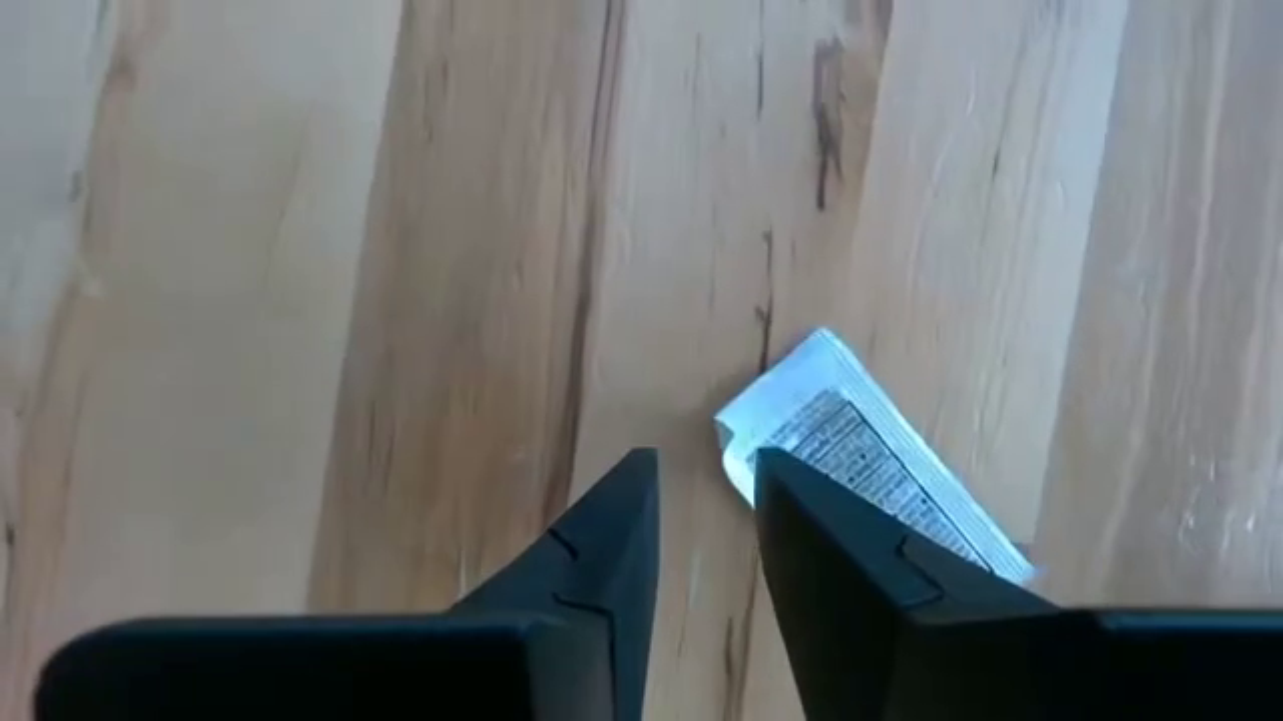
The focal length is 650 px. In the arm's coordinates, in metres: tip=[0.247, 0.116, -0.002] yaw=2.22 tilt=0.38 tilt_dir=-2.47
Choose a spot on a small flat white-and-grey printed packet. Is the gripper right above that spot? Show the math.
Small flat white-and-grey printed packet: at (865, 459)
Where the gripper would land: (714, 467)
Error right in the picture ≈ 0.026 m
Error up in the picture ≈ 0.001 m
Picture right, in the arm's axes = (cos(yaw), sin(yaw)) = (cos(2.22), sin(2.22)) = (-0.605, 0.797)
Picture up, in the arm's axes = (-sin(yaw), cos(yaw)) = (-0.797, -0.605)
Move = error right · picture right + error up · picture up = 0.026 · (-0.605, 0.797) + 0.001 · (-0.797, -0.605) = (-0.017, 0.020) m
Goal = tip + move = (0.247, 0.116) + (-0.017, 0.020) = (0.230, 0.136) m
Distance to move = √((-0.017)² + 0.020²) = 0.026 m
Lined up (within 0.02 m)? 0.026 ≥ 0.02, so no
